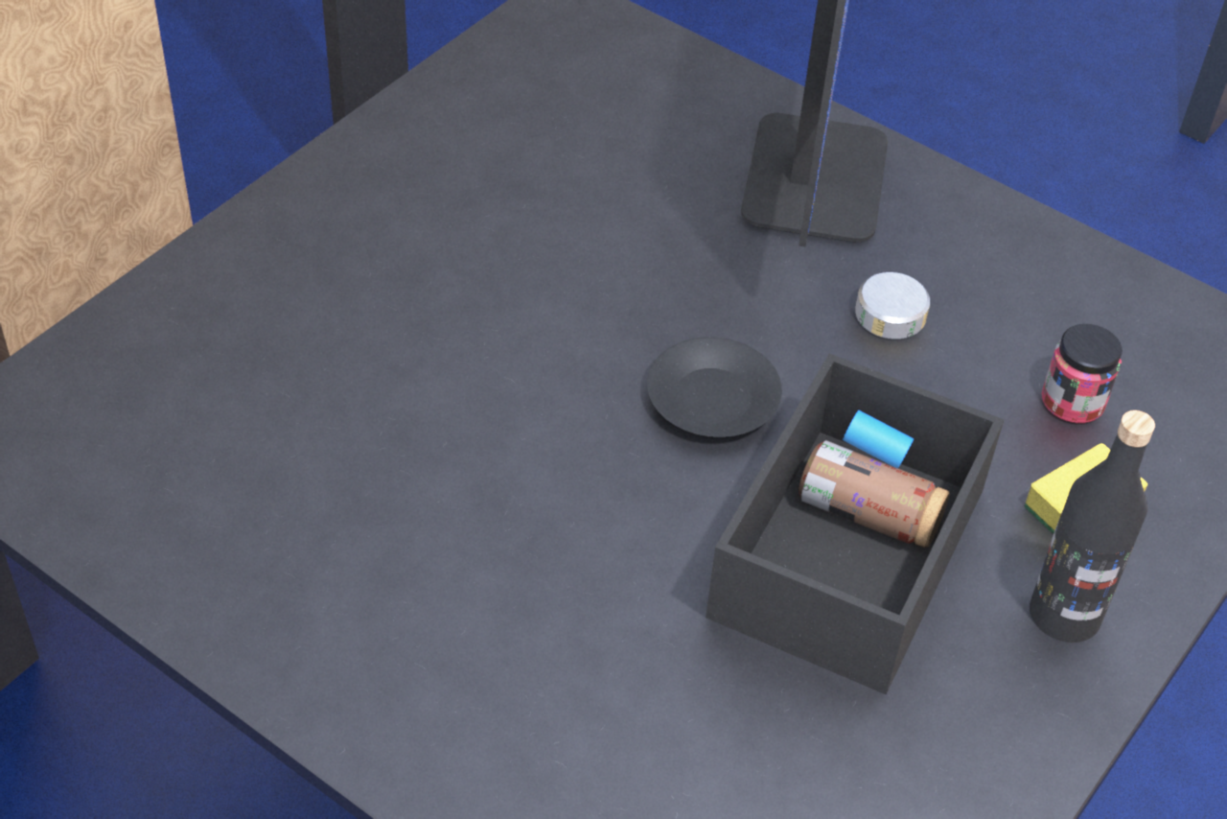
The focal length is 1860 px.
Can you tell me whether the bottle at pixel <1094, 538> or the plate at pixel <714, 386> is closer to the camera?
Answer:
The bottle, I think.
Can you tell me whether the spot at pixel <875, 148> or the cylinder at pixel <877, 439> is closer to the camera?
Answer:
The cylinder at pixel <877, 439>, I think.
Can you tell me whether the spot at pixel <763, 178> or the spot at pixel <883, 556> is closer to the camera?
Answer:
The spot at pixel <883, 556>, I think.
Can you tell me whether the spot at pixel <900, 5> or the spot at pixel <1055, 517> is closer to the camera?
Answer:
The spot at pixel <1055, 517>, I think.
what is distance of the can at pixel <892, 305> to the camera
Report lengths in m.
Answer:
Depth: 2.19 m.
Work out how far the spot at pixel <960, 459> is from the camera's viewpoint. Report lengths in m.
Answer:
That's 2.02 m.
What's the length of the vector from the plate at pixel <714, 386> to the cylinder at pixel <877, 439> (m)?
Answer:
Roughly 0.24 m.
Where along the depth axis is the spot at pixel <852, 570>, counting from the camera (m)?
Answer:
I'd estimate 1.97 m.
